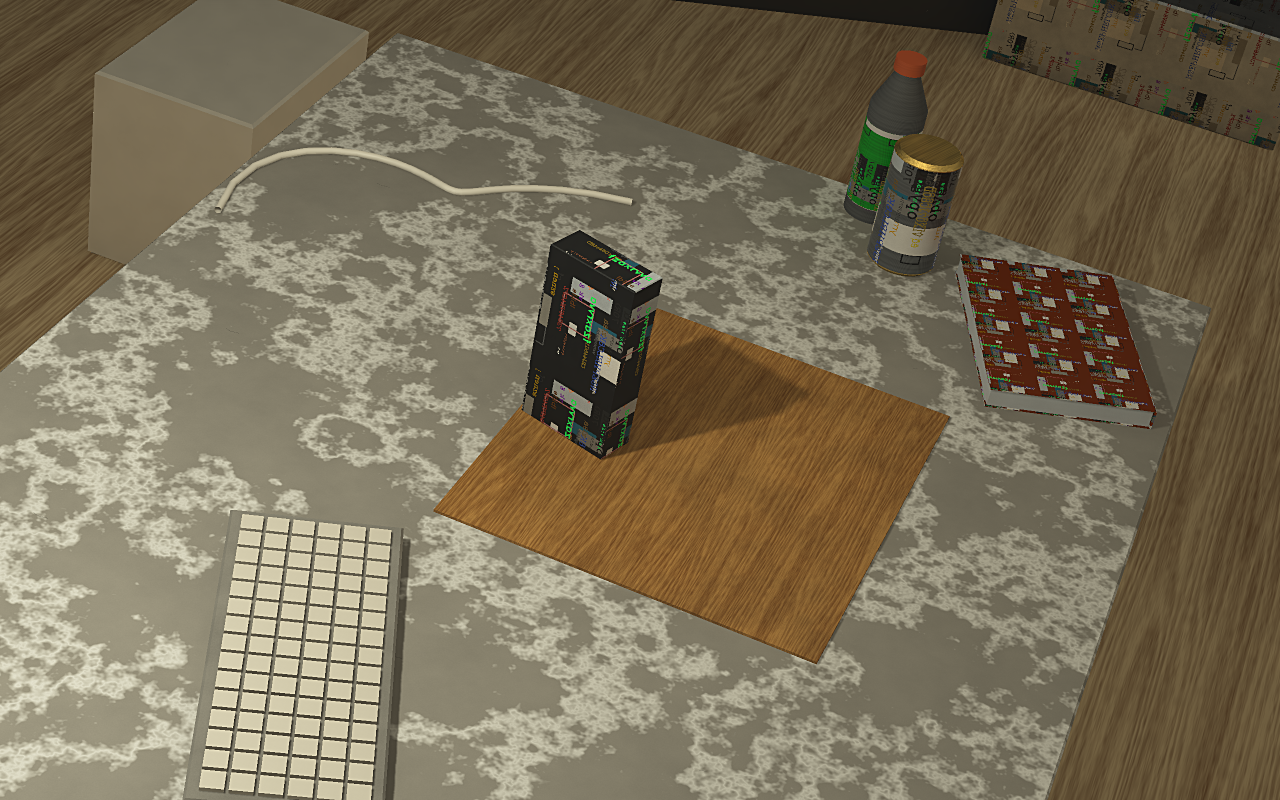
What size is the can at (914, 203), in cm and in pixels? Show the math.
Actual size ≈ 13.3 cm
Edge pixels: (895, 273), (934, 136)
Apparent size = √((934 − 895)² + (273 − 136)²) = 142 px
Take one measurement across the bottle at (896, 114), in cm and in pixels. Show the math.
Actual size ≈ 17.5 cm
Edge pixels: (868, 222), (913, 51)
Apparent size = √((913 − 868)² + (222 − 51)²) = 177 px
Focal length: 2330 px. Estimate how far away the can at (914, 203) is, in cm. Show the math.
Depth = focal length × actual size ÷ apparent size = 2330 × 13.3 ÷ 142 = 218.2 cm
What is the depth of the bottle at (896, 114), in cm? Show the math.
Depth = focal length × actual size ÷ apparent size = 2330 × 17.5 ÷ 177 = 230.4 cm
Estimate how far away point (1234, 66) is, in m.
4.190
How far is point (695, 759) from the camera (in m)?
1.630
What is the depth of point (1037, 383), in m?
2.060
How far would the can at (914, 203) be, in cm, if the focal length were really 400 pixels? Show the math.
Depth = focal length × actual size ÷ apparent size = 400 × 13.3 ÷ 142 = 37.5 cm
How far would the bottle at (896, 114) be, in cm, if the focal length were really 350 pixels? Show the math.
Depth = focal length × actual size ÷ apparent size = 350 × 17.5 ÷ 177 = 34.6 cm
